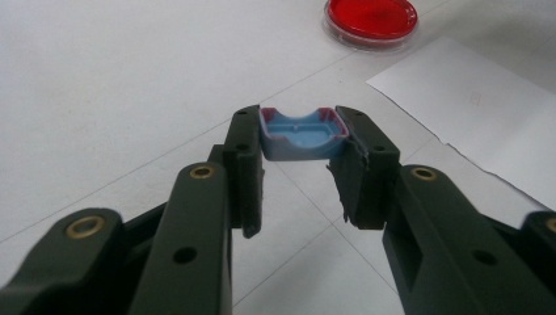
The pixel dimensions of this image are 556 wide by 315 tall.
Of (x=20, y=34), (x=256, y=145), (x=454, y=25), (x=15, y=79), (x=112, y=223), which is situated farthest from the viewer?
(x=454, y=25)

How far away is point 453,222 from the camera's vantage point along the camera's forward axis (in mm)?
62

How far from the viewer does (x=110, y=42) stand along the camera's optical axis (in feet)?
0.720

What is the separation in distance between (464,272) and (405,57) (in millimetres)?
216

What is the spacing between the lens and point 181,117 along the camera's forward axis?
0.180 m

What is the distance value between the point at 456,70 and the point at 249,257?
8.35 inches

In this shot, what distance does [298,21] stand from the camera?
0.817 ft

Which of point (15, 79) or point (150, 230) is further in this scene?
point (15, 79)

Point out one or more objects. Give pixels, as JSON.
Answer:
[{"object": "blue cap", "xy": [302, 135]}]

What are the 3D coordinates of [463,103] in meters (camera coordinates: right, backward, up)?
(0.133, -0.201, 0.038)

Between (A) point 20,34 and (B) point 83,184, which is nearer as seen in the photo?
(B) point 83,184

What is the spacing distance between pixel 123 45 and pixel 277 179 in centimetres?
16.6

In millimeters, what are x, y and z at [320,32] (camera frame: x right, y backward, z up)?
(37, -241, 106)

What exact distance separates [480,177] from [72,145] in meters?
0.239

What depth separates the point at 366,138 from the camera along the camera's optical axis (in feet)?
0.298

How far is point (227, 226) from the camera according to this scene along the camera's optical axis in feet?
0.212

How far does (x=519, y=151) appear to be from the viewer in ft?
0.583

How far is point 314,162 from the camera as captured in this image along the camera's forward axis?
166 mm
